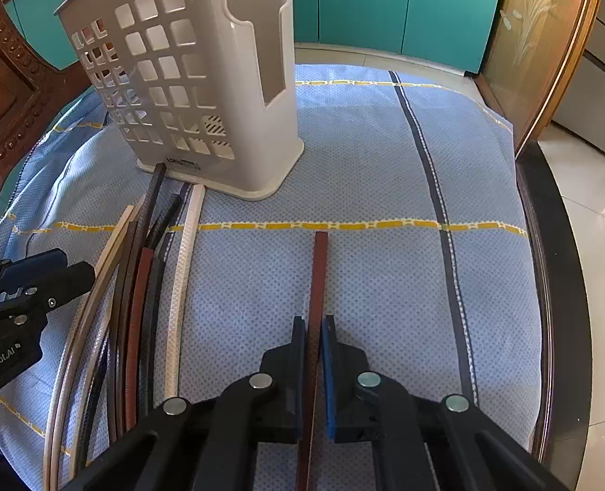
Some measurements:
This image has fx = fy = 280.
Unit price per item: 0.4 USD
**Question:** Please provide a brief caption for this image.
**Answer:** Robot gripper grasping a reddish-brown chopstick

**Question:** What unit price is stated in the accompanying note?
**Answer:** The stated unit price is 0.4 USD per item.

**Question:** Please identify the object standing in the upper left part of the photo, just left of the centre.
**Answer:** It is a pale plastic holder with square openings in its side.

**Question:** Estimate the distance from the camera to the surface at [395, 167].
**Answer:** 7 in

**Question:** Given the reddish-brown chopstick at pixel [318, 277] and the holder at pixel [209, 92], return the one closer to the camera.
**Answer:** the holder

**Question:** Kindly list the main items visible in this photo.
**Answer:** Plastic holder, chopsticks, blue cloth, black grippers

